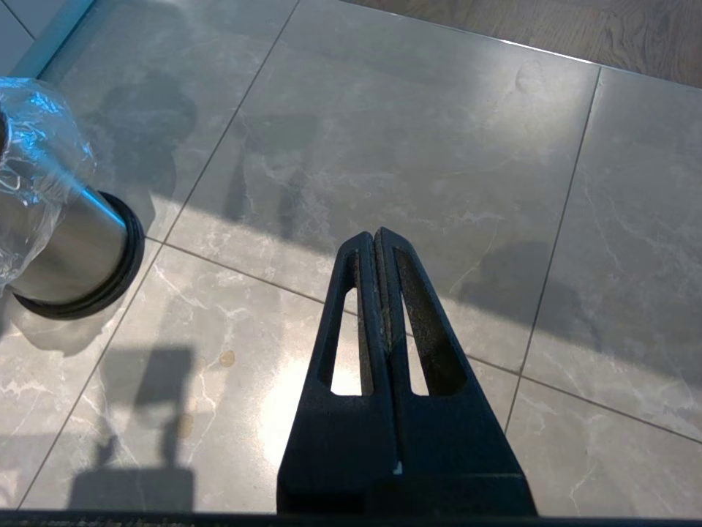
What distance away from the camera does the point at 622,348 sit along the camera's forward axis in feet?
2.229

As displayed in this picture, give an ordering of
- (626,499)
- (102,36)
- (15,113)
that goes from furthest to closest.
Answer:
1. (102,36)
2. (626,499)
3. (15,113)

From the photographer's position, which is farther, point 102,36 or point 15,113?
point 102,36

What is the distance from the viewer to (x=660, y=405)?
25.65 inches

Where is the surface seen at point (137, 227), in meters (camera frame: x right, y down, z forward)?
(-0.357, -0.059, 0.769)

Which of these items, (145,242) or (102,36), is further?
(102,36)

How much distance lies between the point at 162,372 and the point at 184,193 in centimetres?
30.5

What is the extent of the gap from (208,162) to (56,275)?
1.021 ft

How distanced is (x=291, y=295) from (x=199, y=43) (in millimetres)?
557

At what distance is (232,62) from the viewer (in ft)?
2.937

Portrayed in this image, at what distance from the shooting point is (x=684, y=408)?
0.649 metres

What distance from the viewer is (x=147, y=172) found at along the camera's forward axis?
2.687ft

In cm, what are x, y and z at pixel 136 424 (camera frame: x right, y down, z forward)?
(-31.5, 23.8, 67.2)

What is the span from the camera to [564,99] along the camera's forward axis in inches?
32.94

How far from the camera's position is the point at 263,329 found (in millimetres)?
716

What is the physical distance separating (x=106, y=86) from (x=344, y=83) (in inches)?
18.13

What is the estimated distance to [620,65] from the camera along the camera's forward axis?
0.860 metres

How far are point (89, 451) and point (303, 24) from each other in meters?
0.840

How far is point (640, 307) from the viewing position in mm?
700

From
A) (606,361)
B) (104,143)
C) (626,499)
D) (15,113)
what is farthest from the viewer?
(104,143)

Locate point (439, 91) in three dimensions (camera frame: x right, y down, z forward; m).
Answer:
(0.160, -0.311, 0.856)

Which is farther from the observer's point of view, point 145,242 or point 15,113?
point 145,242

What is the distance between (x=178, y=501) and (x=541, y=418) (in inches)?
20.28
